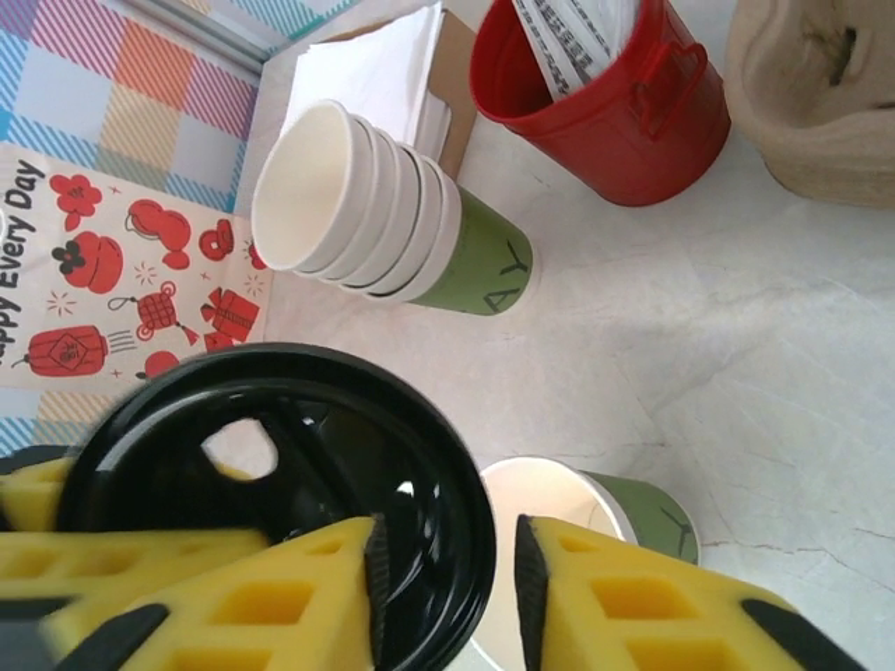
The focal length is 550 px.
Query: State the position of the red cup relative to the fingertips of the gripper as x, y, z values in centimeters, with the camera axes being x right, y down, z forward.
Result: [9.5, -13.4, 16.6]
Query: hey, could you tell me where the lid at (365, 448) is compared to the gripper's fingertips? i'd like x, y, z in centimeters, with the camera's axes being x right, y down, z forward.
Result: [-1.8, -1.1, 2.7]
